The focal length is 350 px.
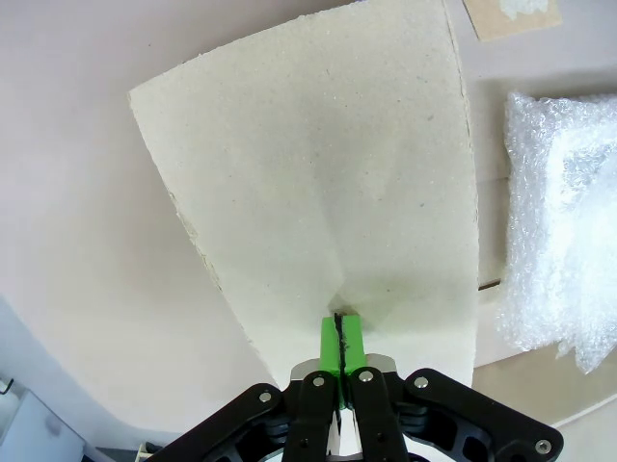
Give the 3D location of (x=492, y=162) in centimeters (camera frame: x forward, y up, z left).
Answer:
(20.8, 4.9, -12.4)

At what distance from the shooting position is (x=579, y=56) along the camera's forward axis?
159 mm

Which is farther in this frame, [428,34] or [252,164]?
[252,164]

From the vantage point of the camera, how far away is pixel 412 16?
0.085 m

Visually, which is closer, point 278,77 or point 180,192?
point 278,77

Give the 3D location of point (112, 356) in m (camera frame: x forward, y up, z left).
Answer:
(0.345, -0.140, 0.225)

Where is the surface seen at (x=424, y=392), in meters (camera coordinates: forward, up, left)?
(0.094, -0.047, -0.036)

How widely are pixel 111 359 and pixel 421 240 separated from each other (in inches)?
14.98

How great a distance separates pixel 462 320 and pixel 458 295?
0.017m

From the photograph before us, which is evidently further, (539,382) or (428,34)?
(539,382)

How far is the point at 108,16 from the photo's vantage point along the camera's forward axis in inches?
6.42

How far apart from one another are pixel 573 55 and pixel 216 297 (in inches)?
12.95

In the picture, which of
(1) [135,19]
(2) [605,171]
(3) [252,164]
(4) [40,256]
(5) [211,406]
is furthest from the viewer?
(5) [211,406]

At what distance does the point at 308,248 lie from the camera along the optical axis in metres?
0.132

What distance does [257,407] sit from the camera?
92 mm

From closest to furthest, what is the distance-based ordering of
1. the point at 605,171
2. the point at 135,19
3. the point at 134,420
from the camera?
the point at 135,19, the point at 605,171, the point at 134,420

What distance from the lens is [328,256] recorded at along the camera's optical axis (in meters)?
0.133

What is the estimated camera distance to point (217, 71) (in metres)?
0.100

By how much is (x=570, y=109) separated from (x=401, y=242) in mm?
177

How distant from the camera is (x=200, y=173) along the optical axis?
4.72 inches

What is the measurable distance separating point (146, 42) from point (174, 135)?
11.5 centimetres

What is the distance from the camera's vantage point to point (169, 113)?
108mm

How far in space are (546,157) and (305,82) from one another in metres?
0.188
